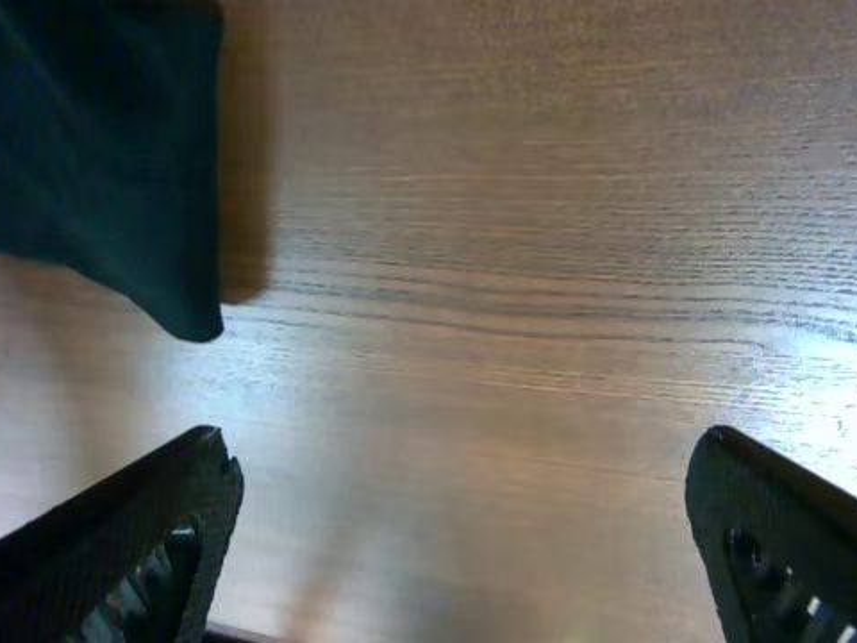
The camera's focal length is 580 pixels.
Next target the black fabric seen at (56, 90): what gripper-frame move gets the fingertips there in cm? left 16.6; up 5.9; forward 17.8
